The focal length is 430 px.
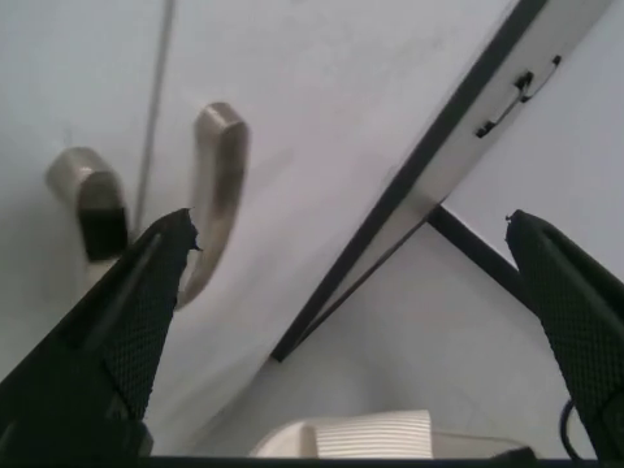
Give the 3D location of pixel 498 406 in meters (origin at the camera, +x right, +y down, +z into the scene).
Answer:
(0.401, 0.371, 0.901)

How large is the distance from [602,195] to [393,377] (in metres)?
0.559

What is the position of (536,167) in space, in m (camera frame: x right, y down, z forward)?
(0.471, -0.141, 0.887)

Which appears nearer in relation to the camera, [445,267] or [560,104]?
[560,104]

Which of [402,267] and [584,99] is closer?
[584,99]

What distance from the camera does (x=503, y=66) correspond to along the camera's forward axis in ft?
1.290

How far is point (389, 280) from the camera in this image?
98.4cm

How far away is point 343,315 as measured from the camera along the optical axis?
884mm

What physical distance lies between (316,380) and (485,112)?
22.16 inches

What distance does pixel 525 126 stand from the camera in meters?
0.860

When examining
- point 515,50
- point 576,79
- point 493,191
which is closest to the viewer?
point 515,50

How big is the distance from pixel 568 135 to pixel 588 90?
90mm

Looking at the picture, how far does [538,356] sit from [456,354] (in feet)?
0.852

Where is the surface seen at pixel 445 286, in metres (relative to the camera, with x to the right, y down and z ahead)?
(0.327, 0.130, 1.045)

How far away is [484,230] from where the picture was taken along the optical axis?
3.356 feet

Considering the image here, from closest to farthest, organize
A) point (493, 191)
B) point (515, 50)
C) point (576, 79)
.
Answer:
point (515, 50)
point (576, 79)
point (493, 191)

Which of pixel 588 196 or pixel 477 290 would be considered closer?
pixel 588 196

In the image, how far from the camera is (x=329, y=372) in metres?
0.830

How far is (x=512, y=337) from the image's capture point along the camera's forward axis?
40.70 inches

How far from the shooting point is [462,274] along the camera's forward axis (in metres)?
1.093

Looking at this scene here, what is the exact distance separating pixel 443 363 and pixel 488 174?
0.430 meters

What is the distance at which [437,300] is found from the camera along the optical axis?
39.60 inches

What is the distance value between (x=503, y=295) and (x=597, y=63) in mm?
595
